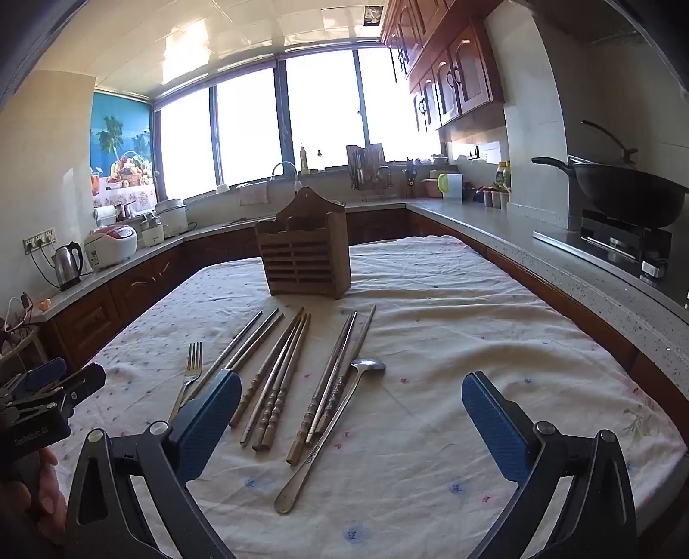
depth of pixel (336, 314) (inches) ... 15.0
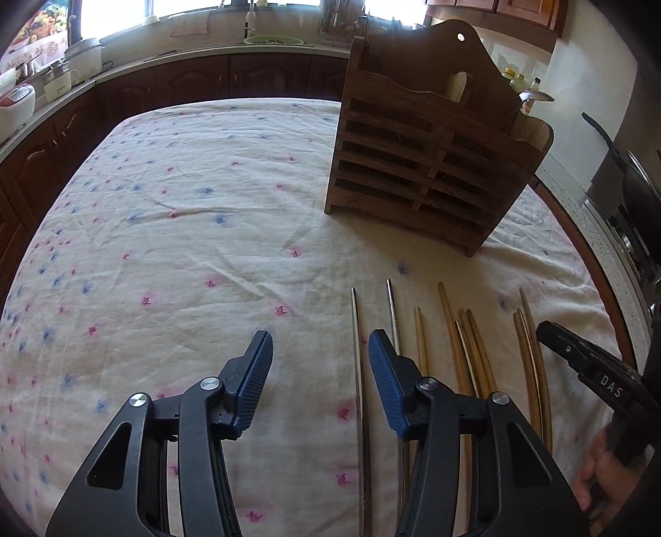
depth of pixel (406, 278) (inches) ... 6.9
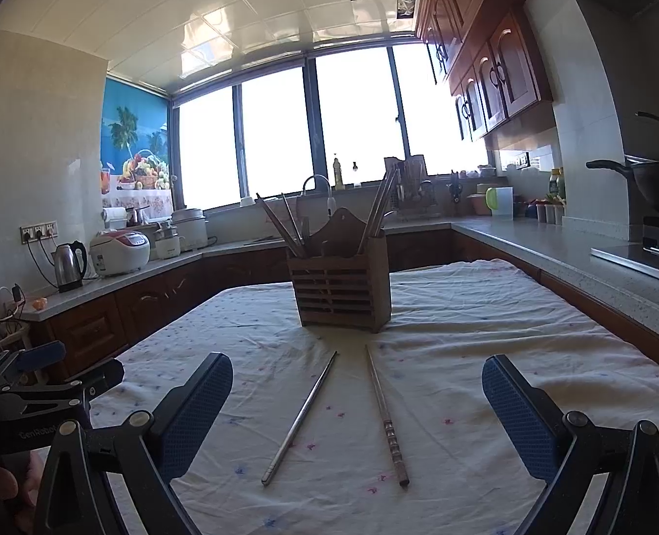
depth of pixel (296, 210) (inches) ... 82.8
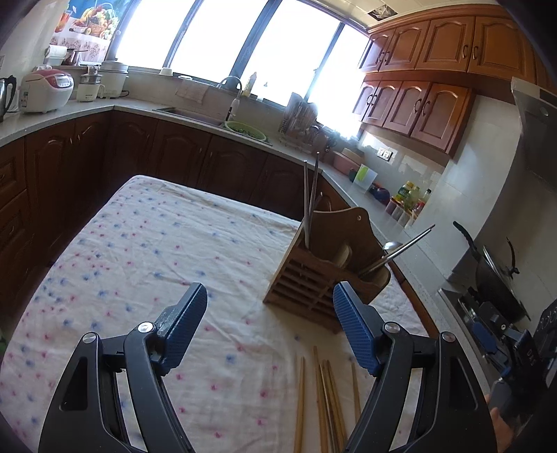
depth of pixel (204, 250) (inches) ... 14.4
